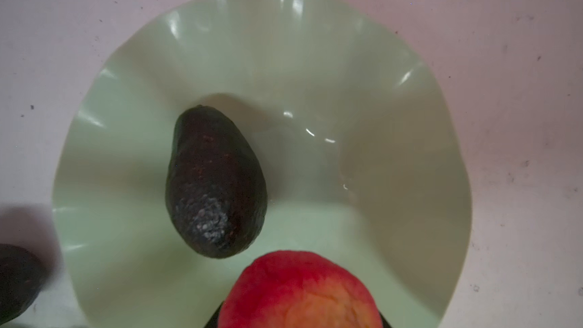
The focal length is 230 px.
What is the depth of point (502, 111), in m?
0.172
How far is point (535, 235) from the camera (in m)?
0.173
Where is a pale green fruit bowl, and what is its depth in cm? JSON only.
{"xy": [329, 95], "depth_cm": 15.4}
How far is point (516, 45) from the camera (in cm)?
17.1
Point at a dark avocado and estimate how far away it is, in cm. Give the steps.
Position in the image: (216, 189)
Edges: (207, 256), (228, 119)
Span in pixels = sqrt((228 - 207)**2 + (256 - 119)**2) = 139 px
Real span ~ 8.1 cm
Depth = focal length * real span / span in pixels = 230 * 8.1 / 139 = 13.4 cm
